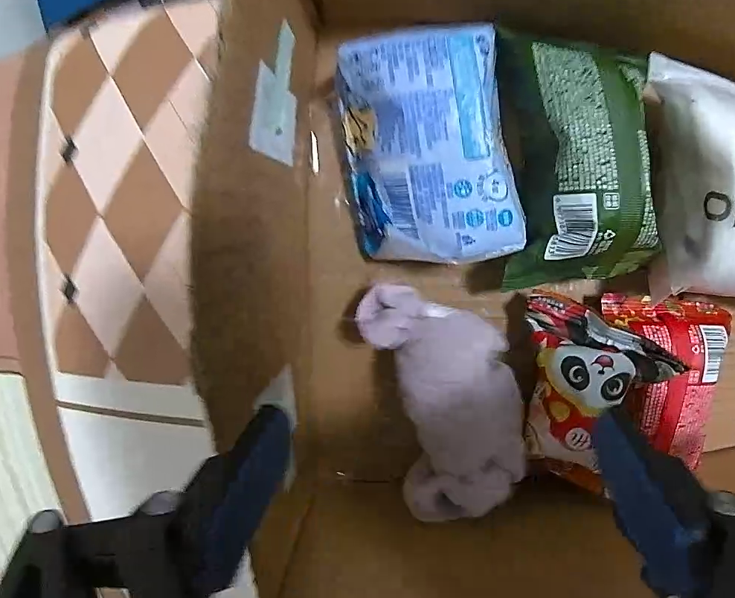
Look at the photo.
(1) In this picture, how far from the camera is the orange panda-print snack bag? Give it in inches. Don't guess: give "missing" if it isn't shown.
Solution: 6.5
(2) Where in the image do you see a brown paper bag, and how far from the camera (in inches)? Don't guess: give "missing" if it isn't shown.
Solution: missing
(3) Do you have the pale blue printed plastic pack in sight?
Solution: yes
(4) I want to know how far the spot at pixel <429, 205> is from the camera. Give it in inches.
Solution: 6.5
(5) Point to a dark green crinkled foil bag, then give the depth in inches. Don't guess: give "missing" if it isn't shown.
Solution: <579, 166>, 5.9 inches
